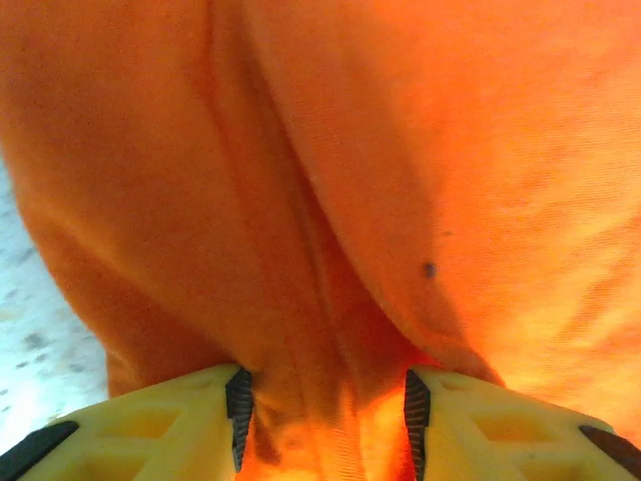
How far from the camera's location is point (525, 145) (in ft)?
0.292

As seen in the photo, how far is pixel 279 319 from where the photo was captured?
8.9cm

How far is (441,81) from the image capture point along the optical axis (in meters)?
0.084

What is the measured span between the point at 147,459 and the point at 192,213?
0.150ft

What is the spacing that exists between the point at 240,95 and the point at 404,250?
0.164ft

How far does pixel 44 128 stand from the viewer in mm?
74

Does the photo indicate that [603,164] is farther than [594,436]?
Yes

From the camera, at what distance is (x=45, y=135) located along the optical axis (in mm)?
74

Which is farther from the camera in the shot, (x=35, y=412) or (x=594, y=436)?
(x=35, y=412)

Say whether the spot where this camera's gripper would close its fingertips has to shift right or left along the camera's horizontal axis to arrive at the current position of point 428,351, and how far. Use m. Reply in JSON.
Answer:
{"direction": "right", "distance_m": 0.025}

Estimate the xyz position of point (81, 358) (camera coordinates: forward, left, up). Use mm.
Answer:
(85, 53, -26)

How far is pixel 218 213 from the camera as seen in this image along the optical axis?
0.084 m

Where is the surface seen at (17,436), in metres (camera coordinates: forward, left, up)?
(0.085, 0.066, -0.043)

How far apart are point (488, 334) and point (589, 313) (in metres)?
0.028

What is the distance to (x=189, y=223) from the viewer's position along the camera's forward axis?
0.270 ft

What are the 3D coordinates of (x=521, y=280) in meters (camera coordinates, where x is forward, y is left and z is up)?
(0.095, -0.049, -0.010)

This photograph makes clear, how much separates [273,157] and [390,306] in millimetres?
43

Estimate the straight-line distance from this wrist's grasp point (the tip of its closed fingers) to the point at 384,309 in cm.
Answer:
2.3

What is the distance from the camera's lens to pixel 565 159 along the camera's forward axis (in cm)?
9.0

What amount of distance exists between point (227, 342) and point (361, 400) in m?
0.036

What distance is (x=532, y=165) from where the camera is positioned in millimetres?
90

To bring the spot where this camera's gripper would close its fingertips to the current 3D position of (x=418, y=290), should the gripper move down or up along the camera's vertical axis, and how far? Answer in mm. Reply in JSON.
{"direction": "up", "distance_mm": 22}

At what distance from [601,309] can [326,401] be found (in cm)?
7.5

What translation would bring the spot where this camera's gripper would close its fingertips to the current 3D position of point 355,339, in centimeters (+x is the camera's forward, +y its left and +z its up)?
(0.0, -0.7, 1.0)
